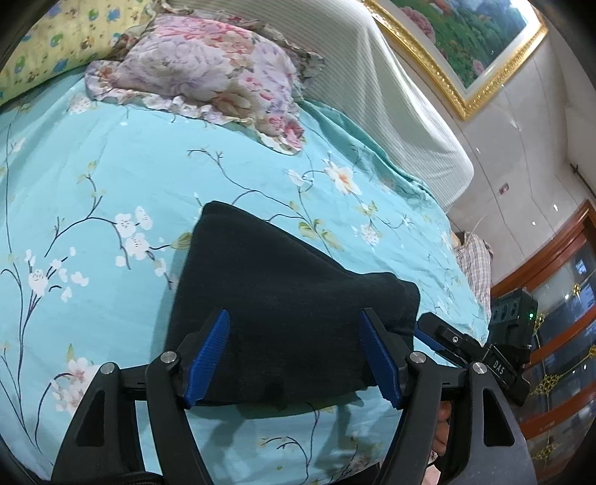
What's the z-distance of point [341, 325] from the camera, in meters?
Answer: Roughly 0.174 meters.
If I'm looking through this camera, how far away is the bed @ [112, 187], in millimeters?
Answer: Estimated at 181 millimeters.
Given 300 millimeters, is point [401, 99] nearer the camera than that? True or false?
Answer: false
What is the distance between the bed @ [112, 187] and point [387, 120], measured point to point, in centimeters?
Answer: Just about 68.7 centimeters.
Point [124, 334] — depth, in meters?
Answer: It's 0.130 meters away.
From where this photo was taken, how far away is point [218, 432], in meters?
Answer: It's roughly 0.127 meters from the lens.
